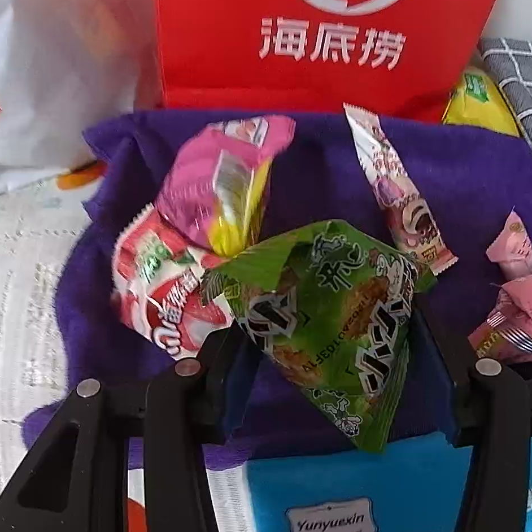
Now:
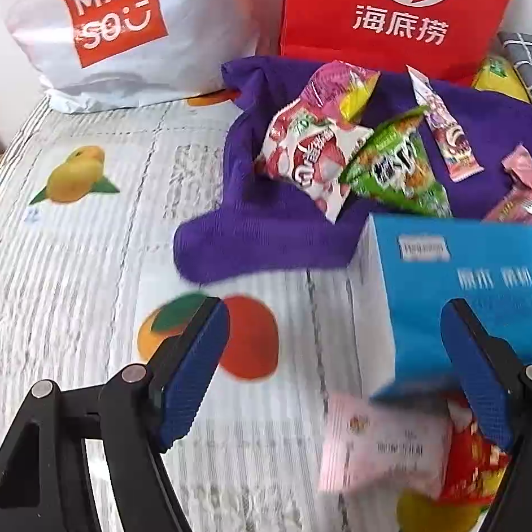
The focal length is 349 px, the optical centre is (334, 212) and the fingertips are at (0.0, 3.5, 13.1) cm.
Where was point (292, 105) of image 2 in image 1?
[141, 220]
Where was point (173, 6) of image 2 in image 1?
out of view
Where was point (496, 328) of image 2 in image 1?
out of view
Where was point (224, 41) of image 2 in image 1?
[80, 101]
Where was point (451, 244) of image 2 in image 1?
[379, 508]
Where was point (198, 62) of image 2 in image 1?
[53, 132]
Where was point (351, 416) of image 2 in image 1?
out of view
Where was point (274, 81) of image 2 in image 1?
[152, 147]
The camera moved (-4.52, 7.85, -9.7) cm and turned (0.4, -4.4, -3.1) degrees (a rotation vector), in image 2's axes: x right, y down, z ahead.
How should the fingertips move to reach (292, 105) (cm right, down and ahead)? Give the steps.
Match in image 1: (141, 220)
Lens distortion: too large to triangulate
Depth by eye ≈ 24.5 cm
Right of the camera ≈ -3.1 cm
Down from the camera ≈ -7.9 cm
Offset = (right, down, depth) - fingertips = (-3.1, -7.9, 24.5) - (0.0, 3.5, 13.1) = (-3.1, -11.4, 11.4) cm
Between the fingers? no
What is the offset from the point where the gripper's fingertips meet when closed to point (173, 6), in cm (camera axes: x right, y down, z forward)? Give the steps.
Match in image 1: out of view, so can't triangulate
Depth by eye ≈ 22.3 cm
Right of the camera ≈ -13.0 cm
Down from the camera ≈ -16.7 cm
Offset = (right, down, depth) - fingertips = (-13.0, -16.7, 22.3) - (0.0, 3.5, 13.1) = (-13.0, -20.2, 9.2) cm
Between the fingers? no
